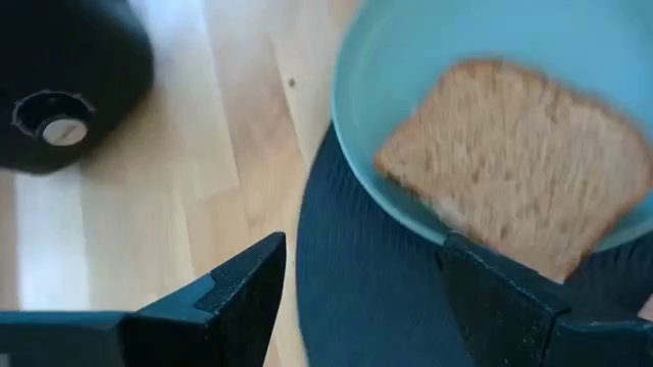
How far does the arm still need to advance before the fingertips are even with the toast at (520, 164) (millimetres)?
49 mm
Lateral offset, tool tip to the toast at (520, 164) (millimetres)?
right: 78 mm
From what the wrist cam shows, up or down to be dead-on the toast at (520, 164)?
up
